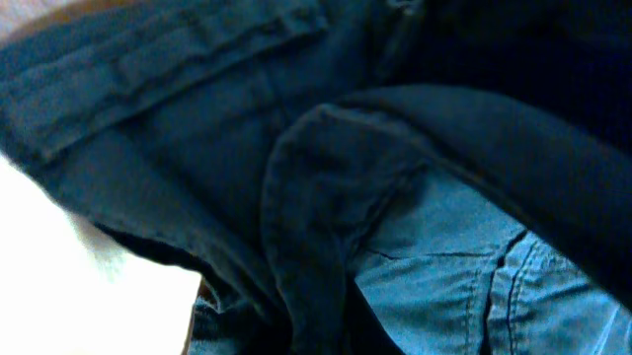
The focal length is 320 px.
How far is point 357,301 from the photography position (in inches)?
3.03

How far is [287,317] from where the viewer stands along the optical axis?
74 millimetres
